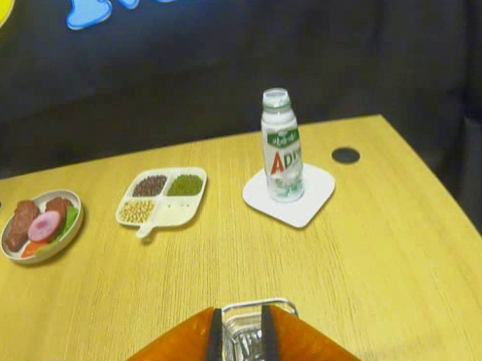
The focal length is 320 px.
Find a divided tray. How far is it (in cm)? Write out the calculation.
Pixel: (161, 198)
Edge pixels: (116, 214), (205, 184)
Size in the image = sqrt((205 - 116)**2 + (214 - 184)**2) = 94 px
Actual size ~ 17.7 cm
Distance from the camera = focal length * actual size / size in the image = 320 * 17.7 / 94 = 60.3 cm
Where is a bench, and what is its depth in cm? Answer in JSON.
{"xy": [392, 280], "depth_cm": 37.2}
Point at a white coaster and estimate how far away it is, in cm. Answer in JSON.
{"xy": [316, 205], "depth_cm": 50.6}
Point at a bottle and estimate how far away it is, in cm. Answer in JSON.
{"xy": [282, 147], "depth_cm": 45.9}
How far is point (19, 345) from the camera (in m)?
0.331
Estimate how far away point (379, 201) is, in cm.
50.4
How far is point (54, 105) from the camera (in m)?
0.677
